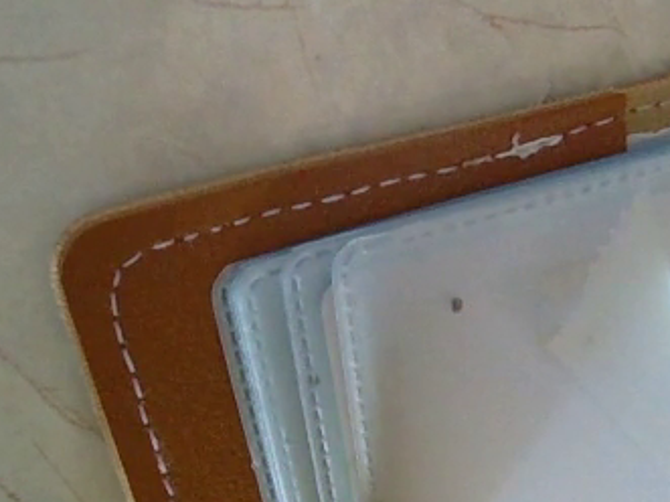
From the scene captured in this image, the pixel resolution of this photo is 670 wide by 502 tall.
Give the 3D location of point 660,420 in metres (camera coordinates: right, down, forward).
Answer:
(0.038, 0.020, 0.090)

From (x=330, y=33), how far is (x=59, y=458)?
0.048m

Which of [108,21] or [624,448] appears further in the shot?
[624,448]

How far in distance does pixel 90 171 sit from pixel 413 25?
0.032 metres

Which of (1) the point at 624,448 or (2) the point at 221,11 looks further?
(1) the point at 624,448

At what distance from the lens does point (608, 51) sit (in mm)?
82

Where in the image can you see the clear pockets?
(511, 401)

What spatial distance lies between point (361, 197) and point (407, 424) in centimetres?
2.4

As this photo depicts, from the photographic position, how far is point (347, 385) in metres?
0.077

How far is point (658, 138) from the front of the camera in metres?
0.083

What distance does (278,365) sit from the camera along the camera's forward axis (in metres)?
0.076

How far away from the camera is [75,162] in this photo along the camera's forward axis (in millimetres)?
69

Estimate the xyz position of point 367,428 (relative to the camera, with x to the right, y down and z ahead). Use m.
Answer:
(0.003, 0.018, 0.080)

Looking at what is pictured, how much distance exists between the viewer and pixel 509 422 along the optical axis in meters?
0.084

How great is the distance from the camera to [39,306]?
7.2 centimetres

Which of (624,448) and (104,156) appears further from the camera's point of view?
(624,448)

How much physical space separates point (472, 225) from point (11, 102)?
4.1 cm

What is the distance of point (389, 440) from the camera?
8.1cm
